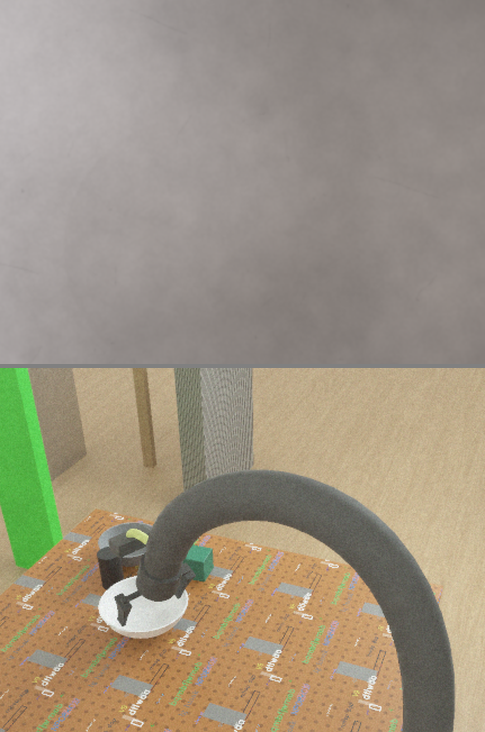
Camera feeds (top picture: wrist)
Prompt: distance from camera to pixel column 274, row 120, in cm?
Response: roughly 13.8 cm

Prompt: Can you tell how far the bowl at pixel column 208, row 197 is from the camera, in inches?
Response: roughly 5.5 in

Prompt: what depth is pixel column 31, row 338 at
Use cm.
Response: roughly 13.7 cm

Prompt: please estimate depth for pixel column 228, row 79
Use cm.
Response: roughly 13.7 cm

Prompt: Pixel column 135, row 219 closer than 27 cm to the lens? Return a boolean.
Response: true

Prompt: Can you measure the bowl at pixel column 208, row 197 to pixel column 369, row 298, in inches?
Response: roughly 1.7 in

